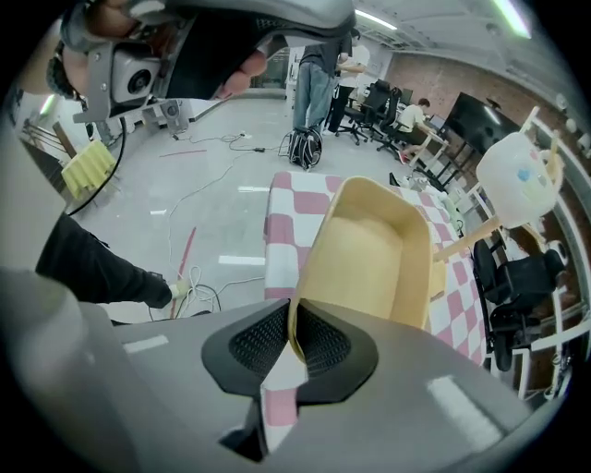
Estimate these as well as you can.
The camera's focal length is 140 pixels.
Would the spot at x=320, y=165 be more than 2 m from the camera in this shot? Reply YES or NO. NO
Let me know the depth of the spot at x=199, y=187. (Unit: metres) about 1.10 m
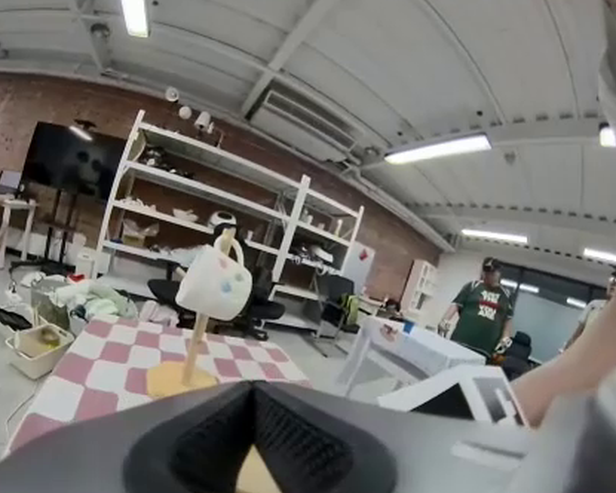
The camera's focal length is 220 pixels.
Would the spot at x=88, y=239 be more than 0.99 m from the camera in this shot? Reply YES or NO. YES
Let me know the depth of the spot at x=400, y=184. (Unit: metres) about 4.08 m
